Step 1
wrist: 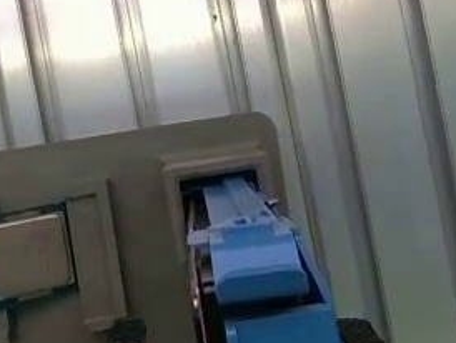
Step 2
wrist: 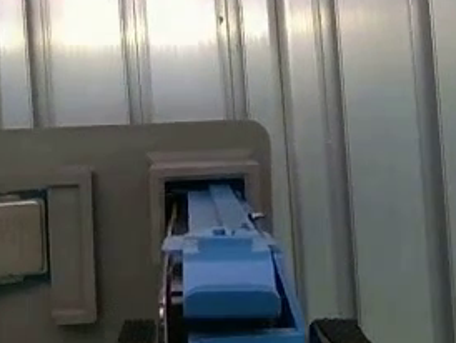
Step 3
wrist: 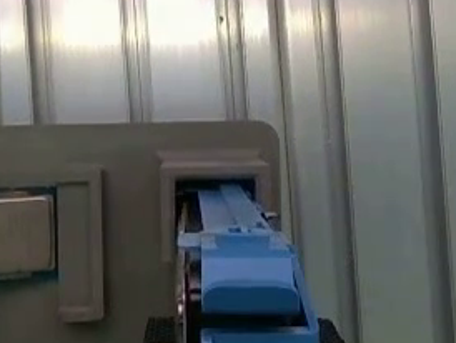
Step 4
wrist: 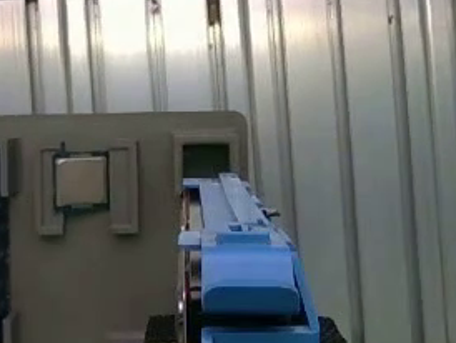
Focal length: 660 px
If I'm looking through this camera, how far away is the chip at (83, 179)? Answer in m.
Looks like 0.417 m.
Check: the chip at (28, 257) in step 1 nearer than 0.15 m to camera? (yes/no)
no
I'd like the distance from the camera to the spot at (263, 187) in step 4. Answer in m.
Close to 0.442 m.
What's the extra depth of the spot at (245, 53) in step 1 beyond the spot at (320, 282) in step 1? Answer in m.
Depth difference is 0.146 m.
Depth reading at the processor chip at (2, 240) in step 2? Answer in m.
That's 0.255 m.
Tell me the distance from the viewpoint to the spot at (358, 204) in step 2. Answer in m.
I'd estimate 0.283 m.
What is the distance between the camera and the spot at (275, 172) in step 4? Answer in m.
Roughly 0.442 m.
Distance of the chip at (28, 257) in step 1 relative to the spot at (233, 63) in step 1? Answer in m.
That's roughly 0.116 m.
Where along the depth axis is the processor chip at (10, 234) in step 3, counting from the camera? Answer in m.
Roughly 0.256 m from the viewpoint.
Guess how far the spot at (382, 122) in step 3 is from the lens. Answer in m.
It's 0.281 m away.
